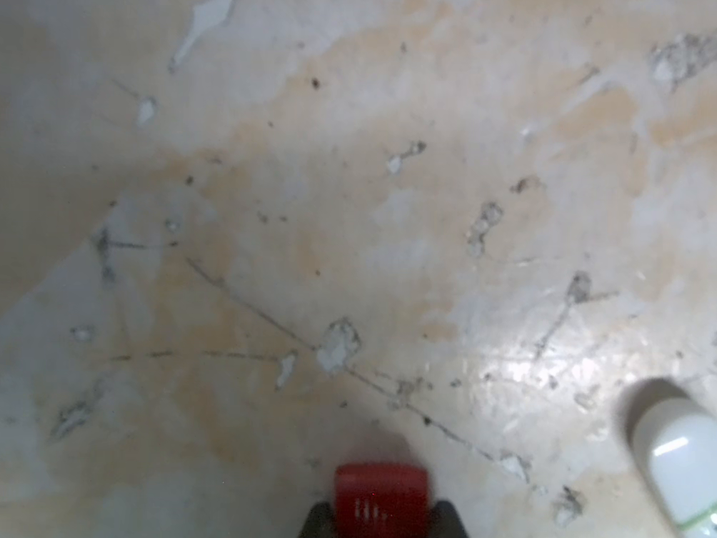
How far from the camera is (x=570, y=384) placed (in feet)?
0.29

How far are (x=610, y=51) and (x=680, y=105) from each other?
0.049 feet

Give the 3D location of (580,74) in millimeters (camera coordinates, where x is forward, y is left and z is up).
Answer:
(75, -36, 30)

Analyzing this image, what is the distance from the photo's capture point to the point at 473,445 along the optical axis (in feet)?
0.30

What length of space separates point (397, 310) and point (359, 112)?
0.106 feet

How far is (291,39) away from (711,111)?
0.231ft

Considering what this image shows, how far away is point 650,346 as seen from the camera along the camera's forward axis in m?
0.09

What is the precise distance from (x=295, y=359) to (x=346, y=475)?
2.2 centimetres

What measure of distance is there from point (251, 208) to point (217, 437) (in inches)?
1.60

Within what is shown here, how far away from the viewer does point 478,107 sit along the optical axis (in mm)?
77

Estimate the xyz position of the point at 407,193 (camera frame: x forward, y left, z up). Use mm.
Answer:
(80, -8, 12)

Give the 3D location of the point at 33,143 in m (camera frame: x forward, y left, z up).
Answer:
(0.080, 0.051, 0.019)

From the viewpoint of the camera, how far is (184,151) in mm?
80

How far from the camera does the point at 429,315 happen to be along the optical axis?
0.09 metres

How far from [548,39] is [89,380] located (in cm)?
9.5

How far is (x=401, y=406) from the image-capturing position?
0.09 meters

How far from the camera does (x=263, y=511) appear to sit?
96 mm

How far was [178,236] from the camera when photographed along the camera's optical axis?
0.08 meters
